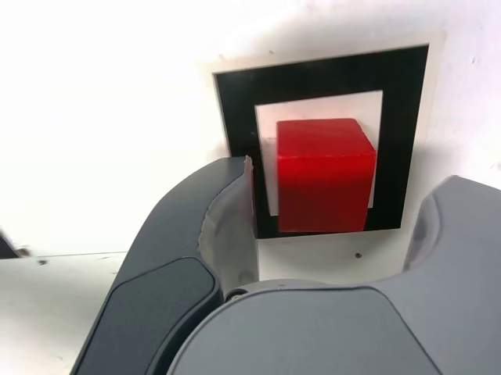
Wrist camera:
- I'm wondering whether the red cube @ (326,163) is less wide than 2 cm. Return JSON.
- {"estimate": false}
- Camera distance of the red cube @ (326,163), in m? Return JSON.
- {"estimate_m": 0.122}
